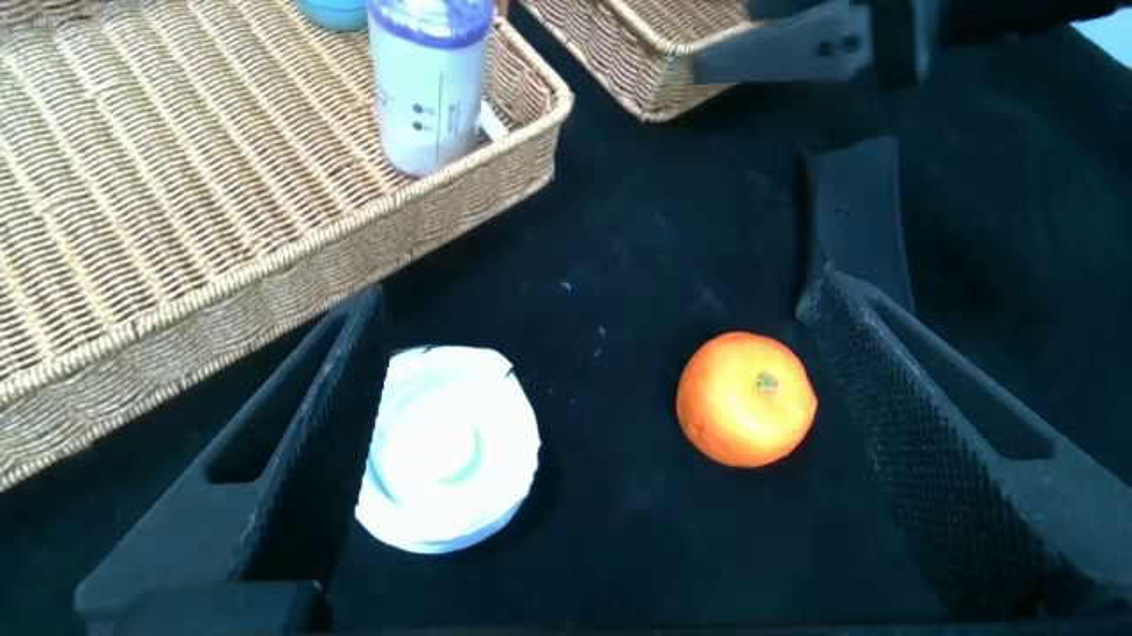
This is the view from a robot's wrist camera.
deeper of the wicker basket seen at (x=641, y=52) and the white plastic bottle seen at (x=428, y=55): wicker basket
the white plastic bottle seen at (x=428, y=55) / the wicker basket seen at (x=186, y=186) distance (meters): 0.180
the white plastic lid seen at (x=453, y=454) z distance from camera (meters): 0.284
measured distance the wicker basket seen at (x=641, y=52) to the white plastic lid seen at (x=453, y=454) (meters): 0.315
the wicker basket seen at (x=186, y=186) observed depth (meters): 0.348
